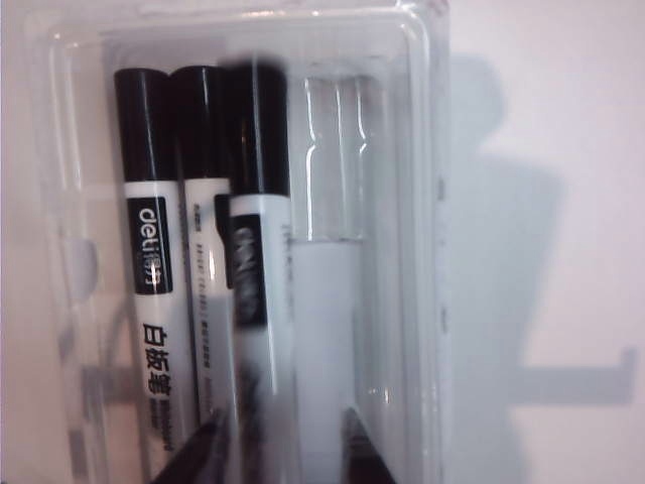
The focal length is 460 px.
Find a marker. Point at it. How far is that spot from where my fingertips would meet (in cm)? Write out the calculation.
Where the fingertips would meet: pixel (285, 419), depth ~ 9.6 cm
Marker: pixel (142, 88), depth ~ 12.3 cm
Forward = object depth - fingertip depth = 12.3 - 9.6 = 2.7 cm
Right of the fingertips ~ -4.1 cm
Down from the fingertips ~ -7.8 cm
Straight-line distance = sqrt(forward**2 + right**2 + down**2) = sqrt(2.7**2 + (-4.1)**2 + (-7.8)**2) = 9.2 cm
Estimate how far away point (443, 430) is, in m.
0.150
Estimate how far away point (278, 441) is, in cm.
12.4
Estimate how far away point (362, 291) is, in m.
0.133
